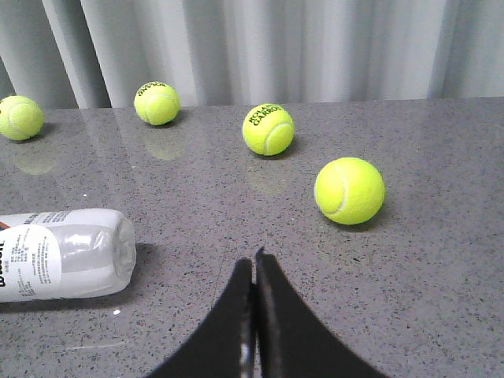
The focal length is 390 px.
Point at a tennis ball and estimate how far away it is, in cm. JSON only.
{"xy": [349, 190], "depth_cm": 35.7}
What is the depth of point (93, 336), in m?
0.309
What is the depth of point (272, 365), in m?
0.071
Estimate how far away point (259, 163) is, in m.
0.503
